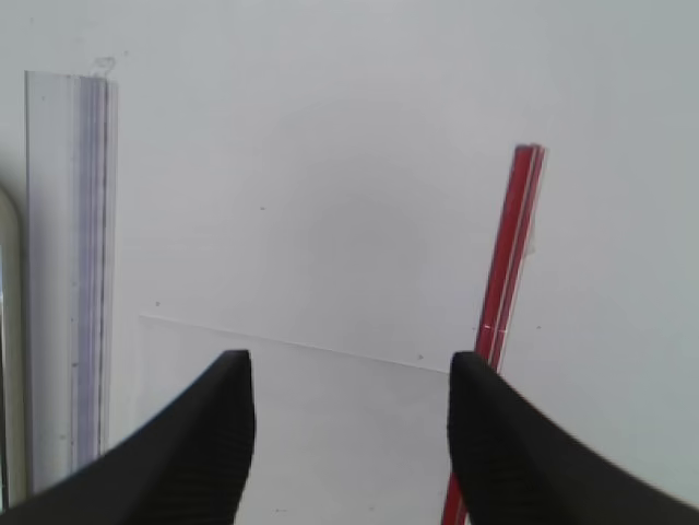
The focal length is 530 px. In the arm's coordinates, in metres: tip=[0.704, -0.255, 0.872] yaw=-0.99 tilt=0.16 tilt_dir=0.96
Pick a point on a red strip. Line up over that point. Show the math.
Red strip: at (525, 174)
Spot straight below the gripper: (364, 272)
Offset right in the image: about 0.061 m
Offset up in the image: about 0.040 m
Image right, in the arm's axes = (cos(yaw), sin(yaw)) = (cos(-0.99), sin(-0.99)) = (0.549, -0.836)
Image up, in the arm's axes = (-sin(yaw), cos(yaw)) = (0.836, 0.549)
Move = offset right * image right + offset up * image up = 0.061 * (0.549, -0.836) + 0.040 * (0.836, 0.549) = (0.067, -0.029) m
New position = tip + move = (0.704, -0.255) + (0.067, -0.029) = (0.771, -0.284) m
Length of the move = sqrt(0.067^2 + (-0.029)^2) = 0.073 m
Already lined up (within 0.02 m)? 0.073 >= 0.02, so no
